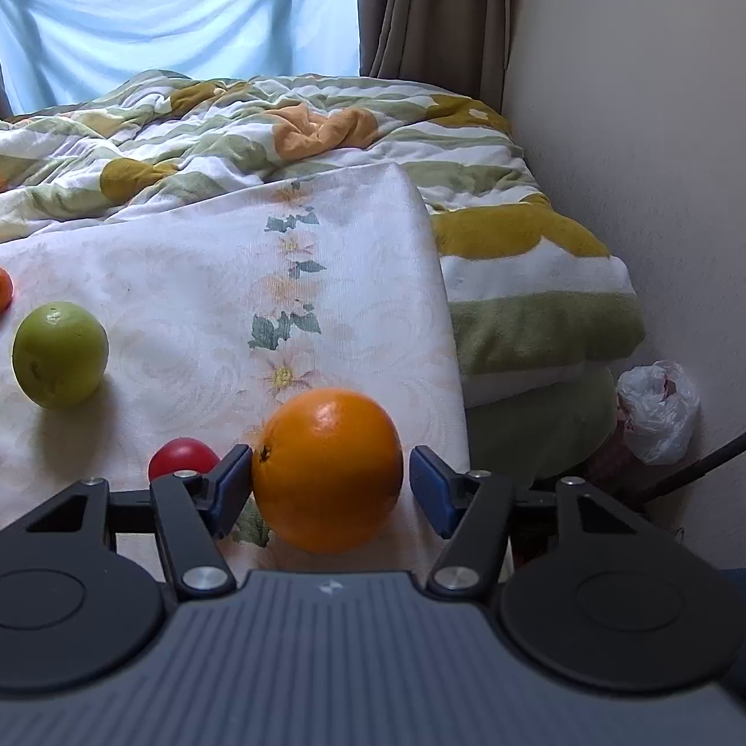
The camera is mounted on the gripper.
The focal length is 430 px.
(1) To look directly at the white plastic bag near 660,400, should a person sharing the camera's viewpoint turn left or right?
Solution: right
(2) Where should a robot be, right or left of the white plastic bag near 660,400, to pull it away from the side edge of the picture it's nearest?
Solution: left
